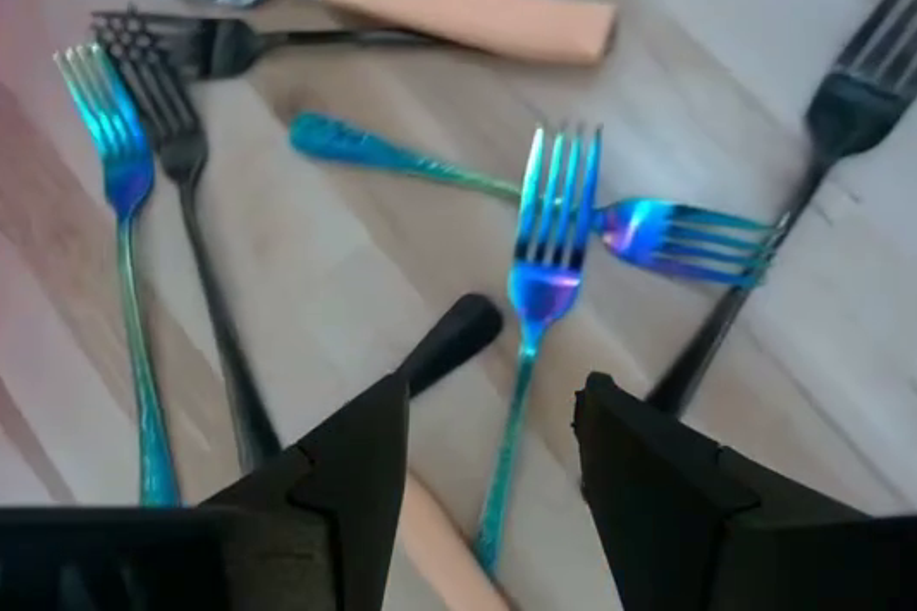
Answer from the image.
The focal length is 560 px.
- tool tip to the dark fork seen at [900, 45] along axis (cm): 9.9
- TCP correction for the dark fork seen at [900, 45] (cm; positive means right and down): (13.9, -7.1)
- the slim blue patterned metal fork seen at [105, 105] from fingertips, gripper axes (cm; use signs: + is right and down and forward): (-15.8, -5.2, 16.5)
